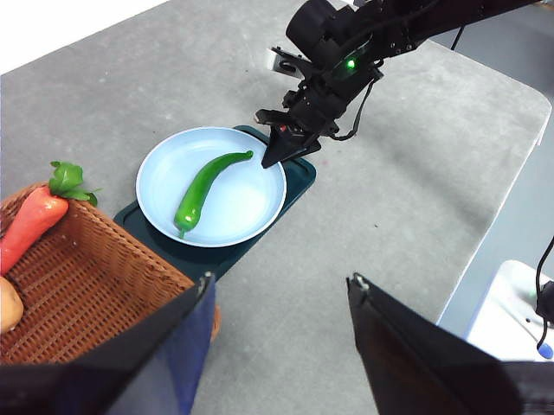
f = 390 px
Operator: Scanning the image column by column from left to right, which do you reach first, the tan potato or the pepper seen at (187,216)?
Robot: the tan potato
Operator: Where should a robot be, right or left of the tan potato, to push it away from the side edge of the picture it's nearest?
Robot: left
Operator: If this image were projected onto a see-through screen, is the red-orange carrot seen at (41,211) on the left or right for viewers on the projector's side?
Robot: left
Operator: If the pepper seen at (187,216) and the red-orange carrot exchange spots in this image, where does the red-orange carrot sit relative to the pepper seen at (187,216), left or right?
Robot: right
